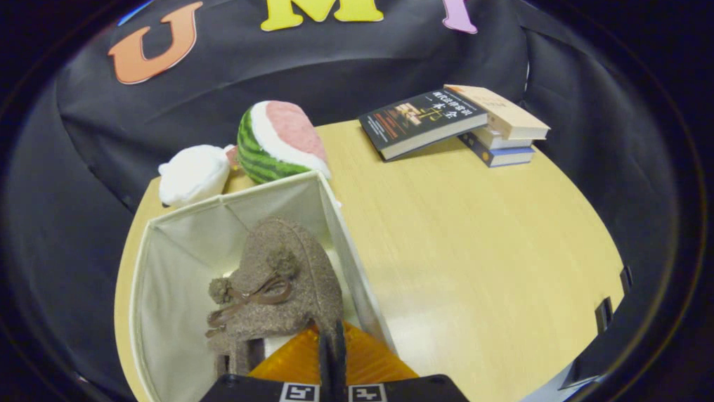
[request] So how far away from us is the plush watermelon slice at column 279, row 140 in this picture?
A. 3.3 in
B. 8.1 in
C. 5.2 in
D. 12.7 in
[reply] D.
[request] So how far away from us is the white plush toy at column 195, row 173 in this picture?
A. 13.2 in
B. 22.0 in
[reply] A.
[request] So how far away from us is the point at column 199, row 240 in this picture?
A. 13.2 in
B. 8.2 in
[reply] B.
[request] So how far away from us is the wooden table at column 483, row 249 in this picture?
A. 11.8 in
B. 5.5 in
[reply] A.
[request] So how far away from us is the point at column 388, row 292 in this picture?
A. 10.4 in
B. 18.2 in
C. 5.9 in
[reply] A.
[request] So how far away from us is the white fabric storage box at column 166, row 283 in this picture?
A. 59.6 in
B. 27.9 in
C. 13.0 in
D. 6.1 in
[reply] D.
